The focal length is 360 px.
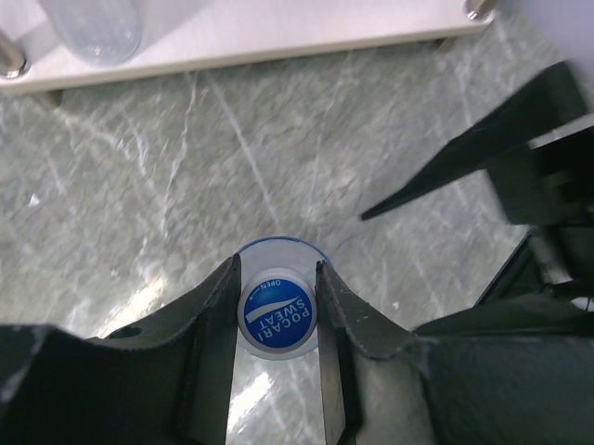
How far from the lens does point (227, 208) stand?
382 millimetres

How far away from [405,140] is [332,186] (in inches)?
4.30

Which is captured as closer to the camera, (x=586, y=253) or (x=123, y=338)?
(x=123, y=338)

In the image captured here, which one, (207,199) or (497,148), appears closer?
(497,148)

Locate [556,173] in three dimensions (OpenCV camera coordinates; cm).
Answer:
(11.8, -2.3, 16.3)

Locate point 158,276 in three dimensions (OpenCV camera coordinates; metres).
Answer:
(-0.136, 0.051, 0.359)

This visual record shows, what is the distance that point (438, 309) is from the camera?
41.0cm

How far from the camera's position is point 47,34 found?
12.17 inches

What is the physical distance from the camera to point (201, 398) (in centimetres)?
8.5

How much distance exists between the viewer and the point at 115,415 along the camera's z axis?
5.1 cm

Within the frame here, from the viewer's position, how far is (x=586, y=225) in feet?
0.507

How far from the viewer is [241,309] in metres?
0.131

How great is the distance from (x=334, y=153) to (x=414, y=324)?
0.691 feet

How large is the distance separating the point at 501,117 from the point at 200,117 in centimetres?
31.5

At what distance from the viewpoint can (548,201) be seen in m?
0.167

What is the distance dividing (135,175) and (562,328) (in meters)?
0.363

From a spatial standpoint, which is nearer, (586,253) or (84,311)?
(586,253)

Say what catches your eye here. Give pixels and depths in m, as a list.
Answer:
- blue cap (277, 312): 0.131 m
